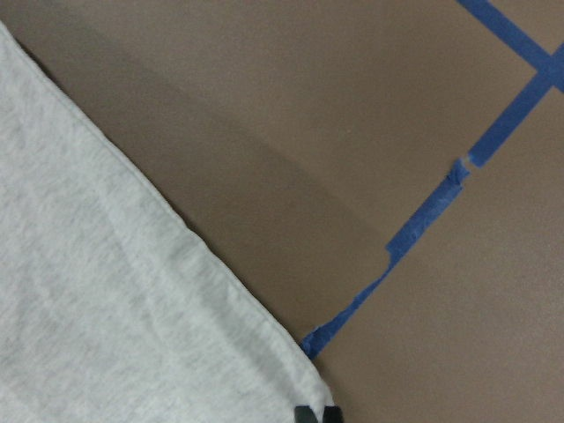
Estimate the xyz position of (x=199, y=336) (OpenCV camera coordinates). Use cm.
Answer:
(-4.1, 6.1, 19.8)

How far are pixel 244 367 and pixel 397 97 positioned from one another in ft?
0.50

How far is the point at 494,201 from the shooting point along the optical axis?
20.1cm

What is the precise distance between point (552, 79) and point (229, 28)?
0.16 metres

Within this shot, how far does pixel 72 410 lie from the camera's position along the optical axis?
207mm

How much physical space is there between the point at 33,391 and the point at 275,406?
4.95 inches

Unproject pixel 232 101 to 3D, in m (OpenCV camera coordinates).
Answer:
(-0.026, -0.055, 0.206)

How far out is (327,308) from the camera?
0.20m

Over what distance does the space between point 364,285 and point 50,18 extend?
0.21m

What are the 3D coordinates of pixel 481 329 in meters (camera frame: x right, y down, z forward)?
(0.098, 0.059, 0.202)

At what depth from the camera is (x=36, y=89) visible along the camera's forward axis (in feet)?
0.69

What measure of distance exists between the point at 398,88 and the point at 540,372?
157mm

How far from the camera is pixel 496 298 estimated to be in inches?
7.94

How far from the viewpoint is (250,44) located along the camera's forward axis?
206mm

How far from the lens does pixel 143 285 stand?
20.4 centimetres

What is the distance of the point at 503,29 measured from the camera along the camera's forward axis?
20.1 centimetres

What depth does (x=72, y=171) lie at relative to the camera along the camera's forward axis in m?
0.21

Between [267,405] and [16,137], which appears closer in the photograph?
[267,405]

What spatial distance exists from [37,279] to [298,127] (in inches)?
6.05
